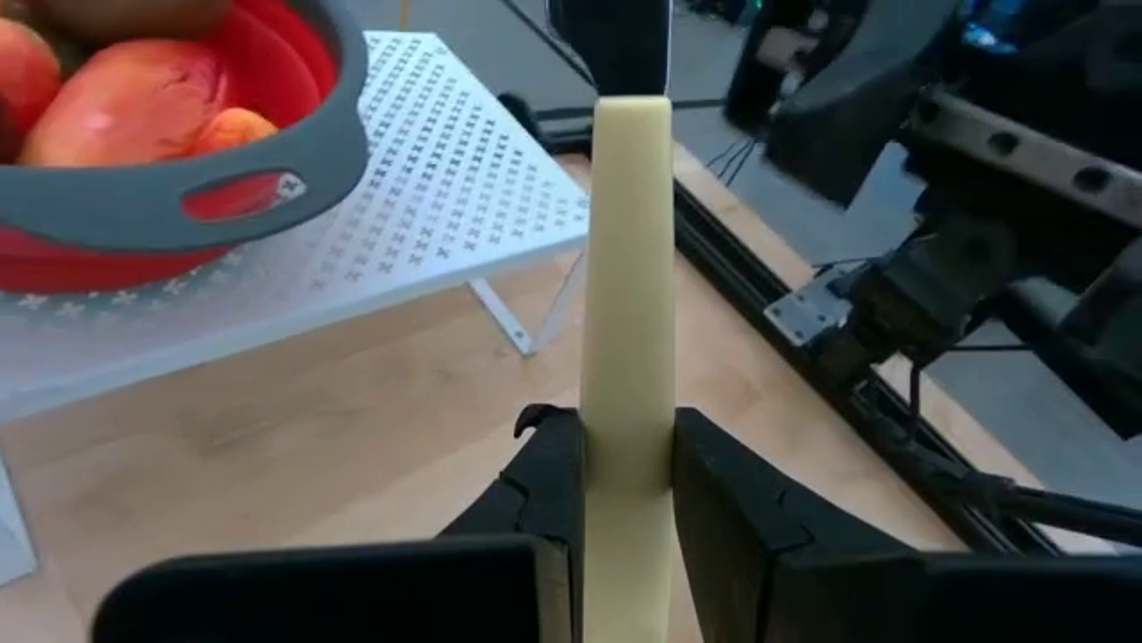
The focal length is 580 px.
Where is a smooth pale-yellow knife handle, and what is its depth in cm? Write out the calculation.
Position in the image: (628, 333)
Endpoints: (582, 369), (673, 369)
Size in pixels = 673 − 582 = 91 px
Physical size ≈ 1.5 cm
Depth = focal length × physical size / size in pixels = 580 × 1.5 / 91 = 9.6 cm
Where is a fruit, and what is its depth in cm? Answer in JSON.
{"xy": [129, 115], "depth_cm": 19.3}
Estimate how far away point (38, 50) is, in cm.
19.0
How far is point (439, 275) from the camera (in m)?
0.279
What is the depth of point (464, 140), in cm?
36.0
